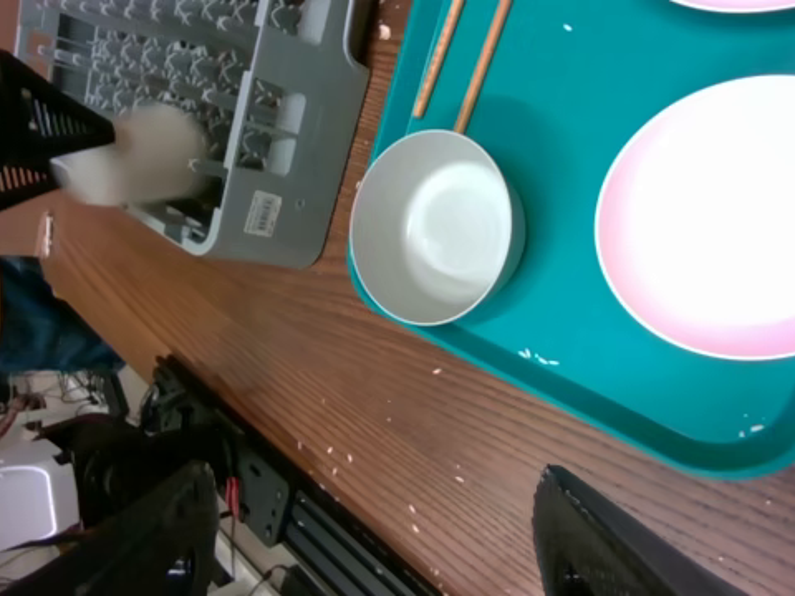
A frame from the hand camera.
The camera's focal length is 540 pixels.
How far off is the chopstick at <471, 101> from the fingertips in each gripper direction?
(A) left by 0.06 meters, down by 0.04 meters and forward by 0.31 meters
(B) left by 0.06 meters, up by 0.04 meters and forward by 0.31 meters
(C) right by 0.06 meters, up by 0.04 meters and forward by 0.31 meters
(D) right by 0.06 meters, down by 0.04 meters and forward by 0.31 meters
C
